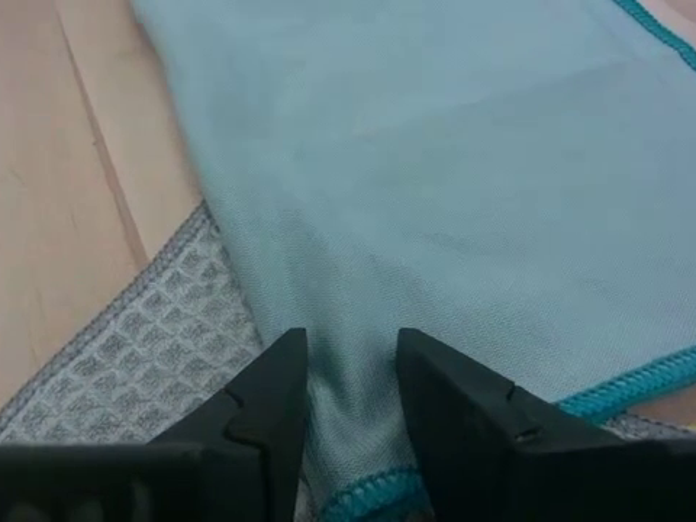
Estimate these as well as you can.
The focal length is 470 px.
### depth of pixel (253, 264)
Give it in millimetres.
Around 118 millimetres.

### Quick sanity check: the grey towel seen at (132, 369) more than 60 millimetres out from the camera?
yes

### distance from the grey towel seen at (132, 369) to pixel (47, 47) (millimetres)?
Estimated: 128 millimetres.

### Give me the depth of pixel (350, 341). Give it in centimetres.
About 11.0 centimetres from the camera.

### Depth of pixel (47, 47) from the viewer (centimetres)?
Close to 15.7 centimetres.

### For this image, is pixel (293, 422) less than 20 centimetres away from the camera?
yes

